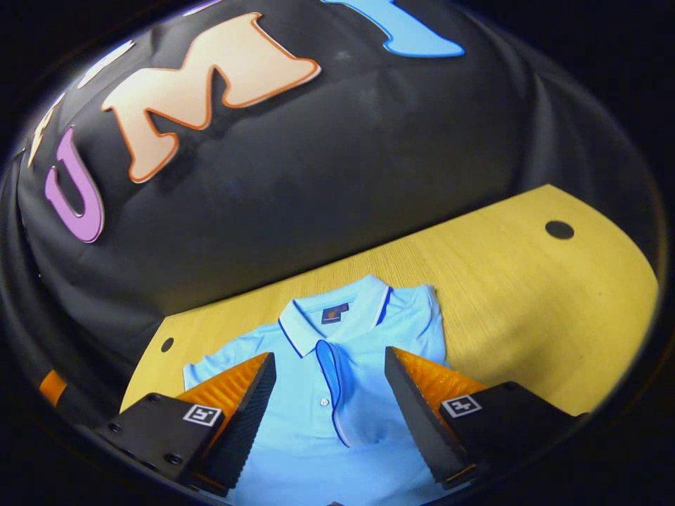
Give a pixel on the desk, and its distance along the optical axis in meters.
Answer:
(509,309), 0.193 meters

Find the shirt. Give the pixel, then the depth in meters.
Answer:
(326, 372), 0.205 meters

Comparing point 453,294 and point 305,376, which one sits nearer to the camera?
point 305,376

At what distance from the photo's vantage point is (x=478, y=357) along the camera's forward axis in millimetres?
171

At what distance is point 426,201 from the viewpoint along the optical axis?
345 millimetres

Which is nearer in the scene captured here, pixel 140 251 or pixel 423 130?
pixel 423 130

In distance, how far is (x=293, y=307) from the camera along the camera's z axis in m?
0.327

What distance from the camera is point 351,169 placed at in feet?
0.995

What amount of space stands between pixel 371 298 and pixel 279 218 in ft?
0.632

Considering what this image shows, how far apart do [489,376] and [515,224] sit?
0.925ft

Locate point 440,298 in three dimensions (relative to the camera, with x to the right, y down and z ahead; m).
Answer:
(0.130, 0.063, 0.256)

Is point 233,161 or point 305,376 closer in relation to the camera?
point 305,376

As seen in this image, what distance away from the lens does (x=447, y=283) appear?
26.9cm

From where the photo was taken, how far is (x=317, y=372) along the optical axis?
221mm

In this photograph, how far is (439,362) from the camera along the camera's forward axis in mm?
179

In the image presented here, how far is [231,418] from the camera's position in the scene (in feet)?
0.192

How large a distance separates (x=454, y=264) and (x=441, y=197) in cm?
13.6

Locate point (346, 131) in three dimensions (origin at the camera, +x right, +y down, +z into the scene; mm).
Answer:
(15, -192, 270)

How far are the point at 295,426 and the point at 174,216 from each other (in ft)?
1.285
